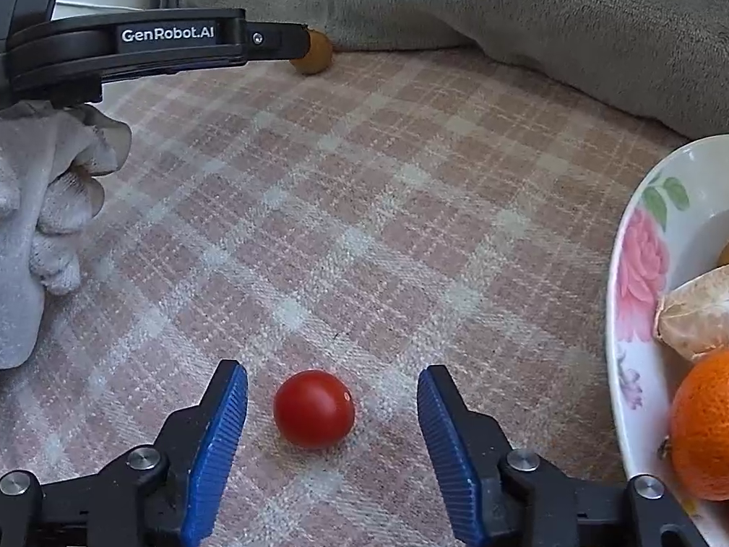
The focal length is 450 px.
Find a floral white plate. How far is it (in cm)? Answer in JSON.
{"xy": [695, 217], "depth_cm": 11.6}
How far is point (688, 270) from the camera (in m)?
0.11
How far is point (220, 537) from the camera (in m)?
0.12
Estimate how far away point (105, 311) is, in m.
0.19
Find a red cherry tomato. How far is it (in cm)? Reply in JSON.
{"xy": [314, 410], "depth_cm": 12.5}
